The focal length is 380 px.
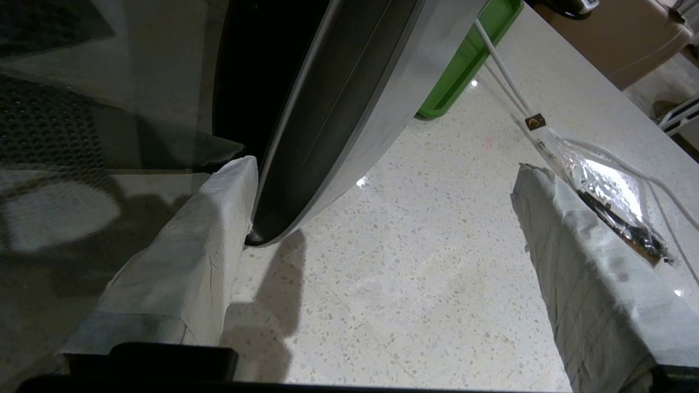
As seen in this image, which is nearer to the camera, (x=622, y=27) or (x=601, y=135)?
(x=601, y=135)

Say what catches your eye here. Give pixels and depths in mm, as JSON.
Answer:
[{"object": "foil packet", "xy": [605, 185], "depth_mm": 432}, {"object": "green tray", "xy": [474, 54], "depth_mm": 455}]

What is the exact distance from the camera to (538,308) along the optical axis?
0.333m

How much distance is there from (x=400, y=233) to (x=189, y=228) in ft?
0.766

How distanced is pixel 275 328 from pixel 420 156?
0.666 ft

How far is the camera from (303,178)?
0.435 ft

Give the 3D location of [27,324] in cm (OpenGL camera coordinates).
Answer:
(-16.4, -6.5, -19.3)

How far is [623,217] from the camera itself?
1.394 ft

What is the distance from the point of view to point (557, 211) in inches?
4.16

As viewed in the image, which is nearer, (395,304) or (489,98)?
(395,304)

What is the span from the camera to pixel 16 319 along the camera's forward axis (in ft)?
0.630

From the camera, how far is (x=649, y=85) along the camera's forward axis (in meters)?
2.203

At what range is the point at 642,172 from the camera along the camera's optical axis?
0.487 m

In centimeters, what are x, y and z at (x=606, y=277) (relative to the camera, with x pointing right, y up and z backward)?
(5.7, -1.8, -8.5)

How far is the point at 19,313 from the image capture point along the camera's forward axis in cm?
19.4

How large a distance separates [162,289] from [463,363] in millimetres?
261

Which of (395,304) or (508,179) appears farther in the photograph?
(508,179)

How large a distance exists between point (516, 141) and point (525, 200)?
1.079 feet
